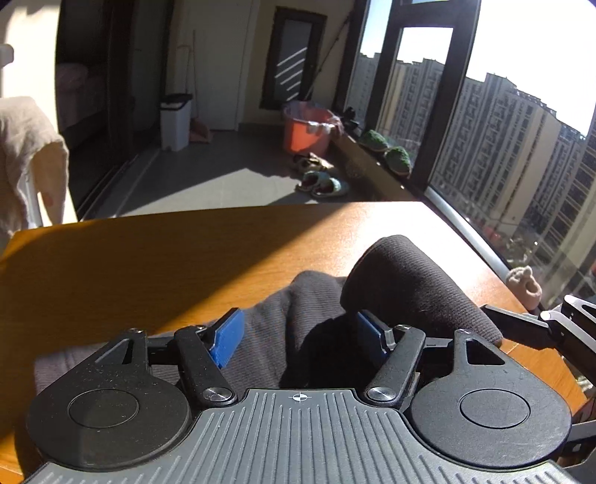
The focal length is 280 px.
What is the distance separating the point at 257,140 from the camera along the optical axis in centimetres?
212.3

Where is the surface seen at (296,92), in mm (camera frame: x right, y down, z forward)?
(-28, -1359, 2217)

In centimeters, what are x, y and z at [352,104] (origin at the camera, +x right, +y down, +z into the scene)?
(46.2, -123.1, 219.1)

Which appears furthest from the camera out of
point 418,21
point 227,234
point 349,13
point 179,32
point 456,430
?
point 349,13

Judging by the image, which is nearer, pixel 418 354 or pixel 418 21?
pixel 418 354

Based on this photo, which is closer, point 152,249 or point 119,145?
point 152,249

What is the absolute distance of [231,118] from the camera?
2192 mm

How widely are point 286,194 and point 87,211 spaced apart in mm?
1027

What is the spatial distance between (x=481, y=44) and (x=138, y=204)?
5.965 feet

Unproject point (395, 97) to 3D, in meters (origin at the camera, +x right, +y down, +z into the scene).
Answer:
(0.624, -0.960, 1.559)

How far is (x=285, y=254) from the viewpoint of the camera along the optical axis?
0.828 feet

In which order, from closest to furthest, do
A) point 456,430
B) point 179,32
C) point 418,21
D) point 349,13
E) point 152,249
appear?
point 456,430, point 152,249, point 418,21, point 179,32, point 349,13

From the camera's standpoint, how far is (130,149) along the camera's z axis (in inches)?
54.73

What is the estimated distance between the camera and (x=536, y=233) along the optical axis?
0.799 m

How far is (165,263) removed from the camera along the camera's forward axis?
0.216 meters

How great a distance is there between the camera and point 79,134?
142.9 centimetres

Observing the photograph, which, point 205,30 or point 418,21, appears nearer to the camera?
point 418,21

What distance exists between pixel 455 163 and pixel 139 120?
2.090m

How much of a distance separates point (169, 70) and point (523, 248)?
2.601 meters

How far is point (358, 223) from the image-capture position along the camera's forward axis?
31.5 centimetres

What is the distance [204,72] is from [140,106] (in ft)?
1.934

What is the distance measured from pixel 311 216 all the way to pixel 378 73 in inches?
71.47

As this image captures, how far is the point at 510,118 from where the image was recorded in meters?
0.812
